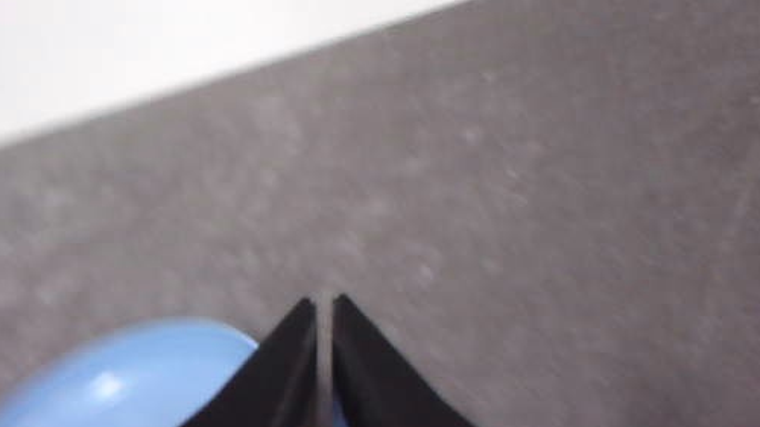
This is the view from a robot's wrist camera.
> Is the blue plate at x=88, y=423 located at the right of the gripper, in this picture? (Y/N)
N
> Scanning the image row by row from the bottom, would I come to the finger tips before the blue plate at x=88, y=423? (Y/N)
N.
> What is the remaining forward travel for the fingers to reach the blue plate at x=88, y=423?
Looks like 177 mm.
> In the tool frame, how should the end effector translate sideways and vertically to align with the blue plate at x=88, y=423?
Shift 120 mm to the left and 185 mm down.
